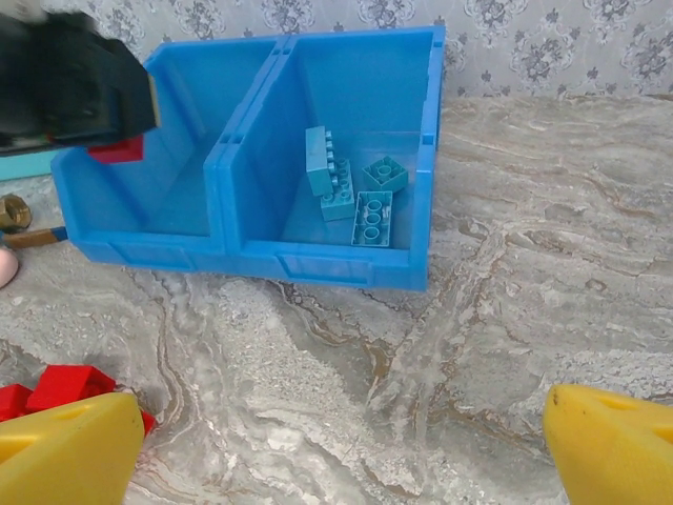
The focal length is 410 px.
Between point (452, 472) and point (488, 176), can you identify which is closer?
point (452, 472)

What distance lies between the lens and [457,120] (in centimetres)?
47.0

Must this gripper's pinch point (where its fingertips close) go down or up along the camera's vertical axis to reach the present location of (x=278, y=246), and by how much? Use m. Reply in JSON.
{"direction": "up", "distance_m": 0.040}

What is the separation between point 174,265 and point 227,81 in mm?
225

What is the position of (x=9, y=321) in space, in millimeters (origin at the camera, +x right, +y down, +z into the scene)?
(-306, 64, 380)

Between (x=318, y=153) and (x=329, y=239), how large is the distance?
79 millimetres

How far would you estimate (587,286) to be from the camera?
0.317 metres

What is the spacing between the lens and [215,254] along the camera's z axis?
1.057 feet

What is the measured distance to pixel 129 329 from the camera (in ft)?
1.162

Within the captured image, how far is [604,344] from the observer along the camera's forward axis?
0.288 metres

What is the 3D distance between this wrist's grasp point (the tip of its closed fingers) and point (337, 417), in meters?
0.206

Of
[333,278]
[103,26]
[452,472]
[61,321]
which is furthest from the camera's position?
[103,26]

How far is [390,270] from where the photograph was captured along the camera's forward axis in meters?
0.294

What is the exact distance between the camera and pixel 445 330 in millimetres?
311

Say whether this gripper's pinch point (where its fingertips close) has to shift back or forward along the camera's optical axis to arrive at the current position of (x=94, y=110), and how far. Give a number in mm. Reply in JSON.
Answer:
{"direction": "forward", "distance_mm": 116}

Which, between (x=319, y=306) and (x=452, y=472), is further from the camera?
(x=319, y=306)

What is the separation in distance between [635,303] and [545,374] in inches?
3.71

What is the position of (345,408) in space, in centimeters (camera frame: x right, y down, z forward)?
(0.5, 10.9, 28.6)

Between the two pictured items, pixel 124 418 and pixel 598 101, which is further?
pixel 598 101

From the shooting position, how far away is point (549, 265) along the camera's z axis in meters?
0.334

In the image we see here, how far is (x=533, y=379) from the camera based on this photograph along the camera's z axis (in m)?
0.280

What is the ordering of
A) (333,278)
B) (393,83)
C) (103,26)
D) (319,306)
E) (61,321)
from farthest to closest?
(103,26) > (393,83) > (61,321) > (319,306) > (333,278)

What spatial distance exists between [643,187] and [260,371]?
1.225 feet

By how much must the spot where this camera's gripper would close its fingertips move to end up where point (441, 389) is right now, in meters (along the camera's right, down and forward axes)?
(0.071, 0.060, 0.192)

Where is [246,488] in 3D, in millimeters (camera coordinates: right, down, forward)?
(-59, 152, 263)

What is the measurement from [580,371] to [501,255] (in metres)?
0.109

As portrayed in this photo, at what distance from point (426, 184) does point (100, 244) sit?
0.901ft
